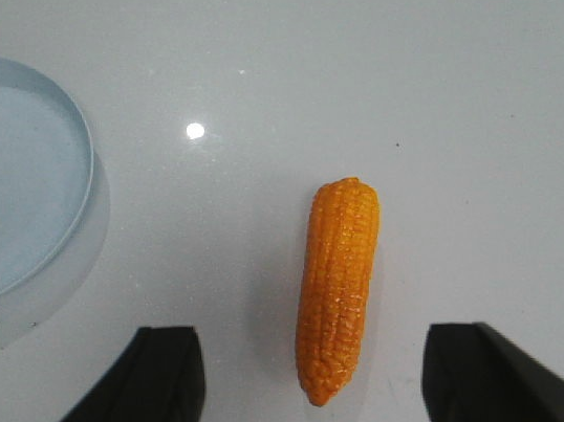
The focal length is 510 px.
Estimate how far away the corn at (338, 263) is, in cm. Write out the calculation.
Real span ≈ 13.4 cm
Endpoints: (322, 404), (349, 178)
Span in pixels = √((349 − 322)² + (404 − 178)²) = 228 px
Depth = focal length × real span ÷ span in pixels = 510 × 13.4 ÷ 228 = 30.0 cm
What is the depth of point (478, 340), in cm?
10.3
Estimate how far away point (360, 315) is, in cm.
29.5
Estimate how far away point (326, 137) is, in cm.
37.8
